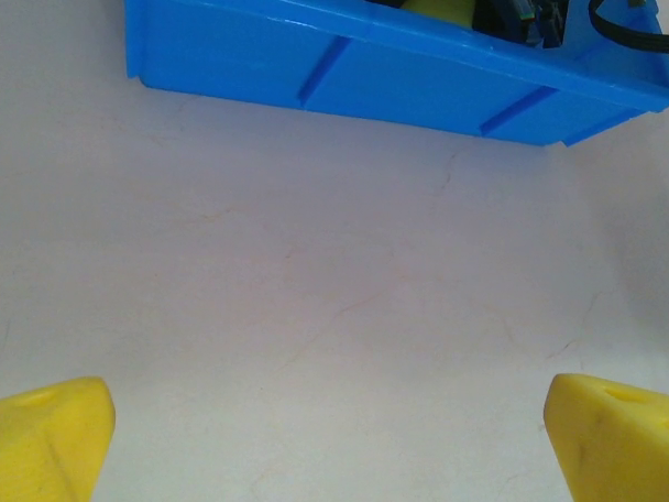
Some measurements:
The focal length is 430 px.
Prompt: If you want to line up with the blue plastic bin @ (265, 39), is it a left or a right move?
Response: Left

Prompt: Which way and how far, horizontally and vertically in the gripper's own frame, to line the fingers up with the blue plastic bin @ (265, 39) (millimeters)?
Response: 28 millimeters to the left / 68 millimeters up

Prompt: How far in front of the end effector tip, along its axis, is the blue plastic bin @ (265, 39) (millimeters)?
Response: 150 millimeters

